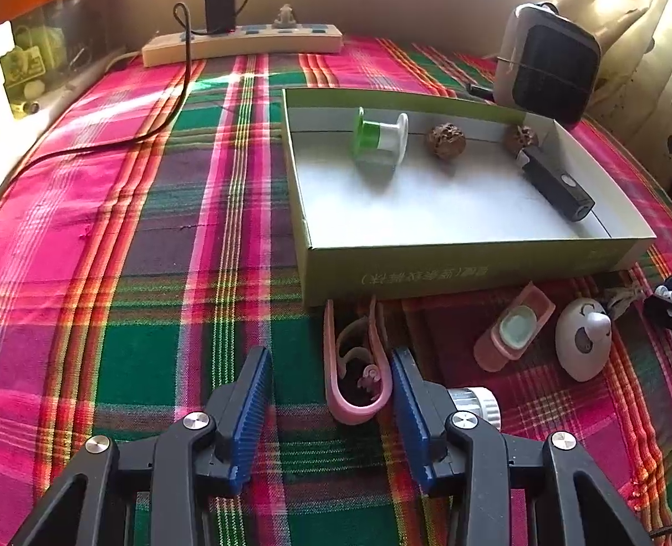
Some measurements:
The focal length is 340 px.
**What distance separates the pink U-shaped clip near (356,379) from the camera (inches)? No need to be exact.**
about 5 in

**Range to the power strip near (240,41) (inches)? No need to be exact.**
about 13 in

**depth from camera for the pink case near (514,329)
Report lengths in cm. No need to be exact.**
about 12 cm

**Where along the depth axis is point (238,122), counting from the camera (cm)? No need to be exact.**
about 23 cm

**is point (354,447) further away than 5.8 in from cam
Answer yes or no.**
no

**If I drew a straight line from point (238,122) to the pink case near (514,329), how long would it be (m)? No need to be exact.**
about 0.23 m

